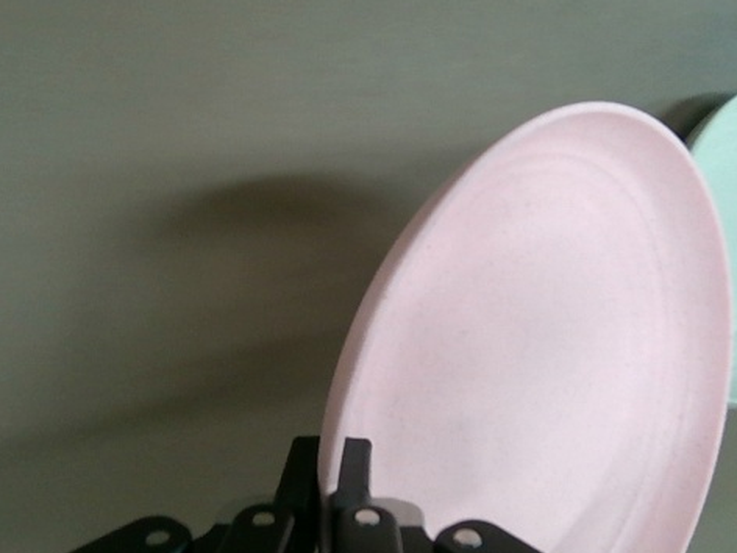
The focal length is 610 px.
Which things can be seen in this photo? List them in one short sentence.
A pink plate, a black gripper, part of a mint green object and a plain grey surface are in view.
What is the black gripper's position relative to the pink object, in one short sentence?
The black gripper's fingers are on either side of the pink plate's rim.
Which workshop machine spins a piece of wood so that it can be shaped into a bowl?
A lathe
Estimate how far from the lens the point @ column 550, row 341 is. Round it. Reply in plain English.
It's 20 cm away.
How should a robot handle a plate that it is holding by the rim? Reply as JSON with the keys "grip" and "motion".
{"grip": "firm enough on the rim to stop it slipping or swinging", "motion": "move slowly and lower it gently before letting go"}
